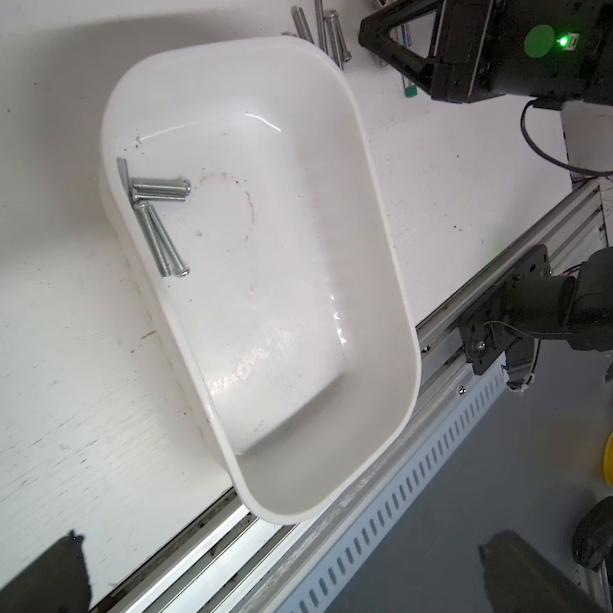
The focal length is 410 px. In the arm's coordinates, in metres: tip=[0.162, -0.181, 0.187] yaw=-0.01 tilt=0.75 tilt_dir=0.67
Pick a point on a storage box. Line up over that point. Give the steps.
Storage box: at (372, 224)
Spot straight below the gripper: (114, 405)
Gap right in the image ≈ 0.156 m
Gap up in the image ≈ 0.107 m
Image right, in the arm's axes = (cos(yaw), sin(yaw)) = (cos(-0.01), sin(-0.01)) = (1.000, -0.010)
Image up, in the arm's axes = (-sin(yaw), cos(yaw)) = (0.010, 1.000)
Move = gap right × image right + gap up × image up = 0.156 × (1.000, -0.010) + 0.107 × (0.010, 1.000) = (0.157, 0.105) m
New position = tip + move = (0.162, -0.181) + (0.157, 0.105) = (0.319, -0.076) m
Distance to move = √(0.157² + 0.105²) = 0.189 m
Lined up already (within 0.02 m)? 0.189 ≥ 0.02, so no
